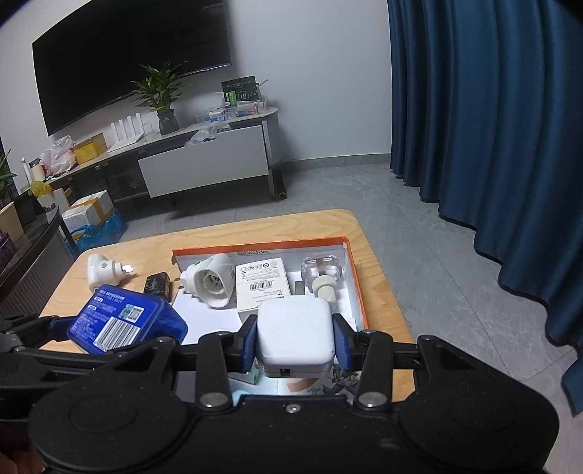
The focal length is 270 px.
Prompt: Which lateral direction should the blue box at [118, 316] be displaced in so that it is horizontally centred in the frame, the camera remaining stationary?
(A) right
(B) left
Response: A

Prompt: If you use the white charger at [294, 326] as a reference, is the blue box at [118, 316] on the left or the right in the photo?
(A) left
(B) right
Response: A

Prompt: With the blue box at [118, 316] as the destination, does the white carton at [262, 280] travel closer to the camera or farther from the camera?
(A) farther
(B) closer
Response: B

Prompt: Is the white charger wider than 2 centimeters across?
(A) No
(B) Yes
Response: B

